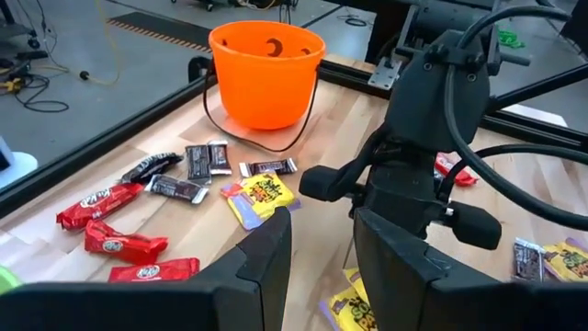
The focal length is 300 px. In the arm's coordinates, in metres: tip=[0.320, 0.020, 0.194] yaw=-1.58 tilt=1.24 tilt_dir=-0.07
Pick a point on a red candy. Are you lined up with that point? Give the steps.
Red candy: pixel (107, 200)
Where the gripper would land if lowered straight down: below the image
Gap right in the image ≈ -0.205 m
Gap up in the image ≈ 0.168 m
Image right, in the arm's axes = (cos(yaw), sin(yaw)) = (cos(-1.58), sin(-1.58)) = (-0.009, -1.000)
Image up, in the arm's axes = (-sin(yaw), cos(yaw)) = (1.000, -0.009)
Move = gap right × image right + gap up × image up = -0.205 × (-0.009, -1.000) + 0.168 × (1.000, -0.009) = (0.170, 0.203) m
New position = tip + move = (0.320, 0.020) + (0.170, 0.203) = (0.490, 0.223) m
Distance to move = √(0.170² + 0.203²) = 0.265 m
Lined up (within 0.02 m)? 0.265 ≥ 0.02, so no
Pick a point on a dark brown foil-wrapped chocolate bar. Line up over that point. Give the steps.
Dark brown foil-wrapped chocolate bar: pixel (163, 185)
Where the gripper would land if lowered straight down: below the image
Gap right in the image ≈ -0.153 m
Gap up in the image ≈ 0.207 m
Image right, in the arm's axes = (cos(yaw), sin(yaw)) = (cos(-1.58), sin(-1.58)) = (-0.009, -1.000)
Image up, in the arm's axes = (-sin(yaw), cos(yaw)) = (1.000, -0.009)
Move = gap right × image right + gap up × image up = -0.153 × (-0.009, -1.000) + 0.207 × (1.000, -0.009) = (0.208, 0.151) m
New position = tip + move = (0.320, 0.020) + (0.208, 0.151) = (0.528, 0.171) m
Distance to move = √(0.208² + 0.151²) = 0.257 m
Lined up before moving (within 0.02 m)? 0.257 ≥ 0.02, so no
